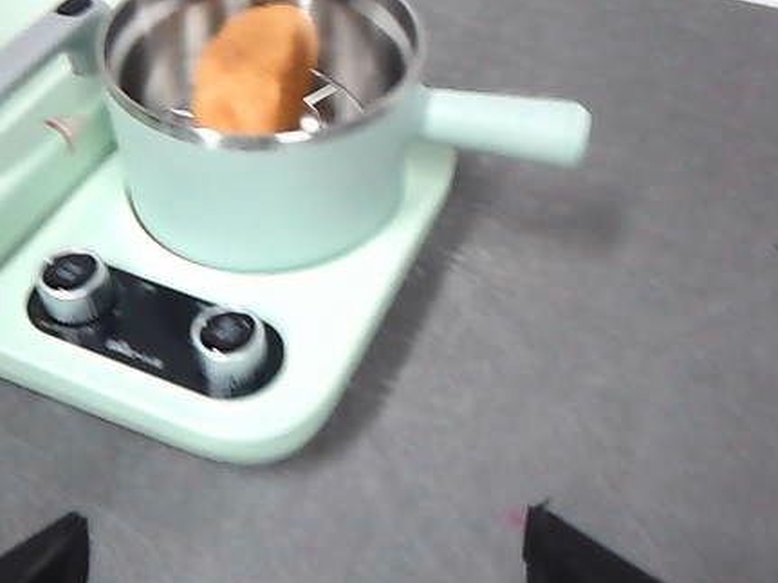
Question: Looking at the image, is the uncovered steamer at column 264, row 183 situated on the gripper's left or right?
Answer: It's left for the uncovered steamer at column 264, row 183.

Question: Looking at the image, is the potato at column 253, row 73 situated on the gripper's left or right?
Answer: It's left for the potato at column 253, row 73.

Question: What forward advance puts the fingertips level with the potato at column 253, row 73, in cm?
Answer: Looks like 30.1 cm.

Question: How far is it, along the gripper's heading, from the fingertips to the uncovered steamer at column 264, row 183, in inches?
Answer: 10.3 in forward.

